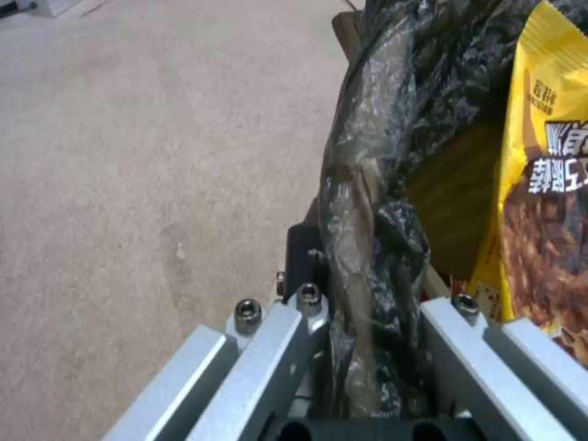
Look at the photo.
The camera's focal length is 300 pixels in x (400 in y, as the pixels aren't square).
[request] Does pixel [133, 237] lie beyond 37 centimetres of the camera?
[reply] yep
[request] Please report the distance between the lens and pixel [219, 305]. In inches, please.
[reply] 17.6 inches.
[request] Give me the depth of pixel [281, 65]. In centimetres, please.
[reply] It's 91.5 centimetres away.
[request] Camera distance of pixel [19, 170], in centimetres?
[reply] 59.5 centimetres, roughly.
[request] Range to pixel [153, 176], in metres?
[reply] Maybe 0.603 metres.
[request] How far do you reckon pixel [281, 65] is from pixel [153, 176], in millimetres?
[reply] Best guess: 491 millimetres.
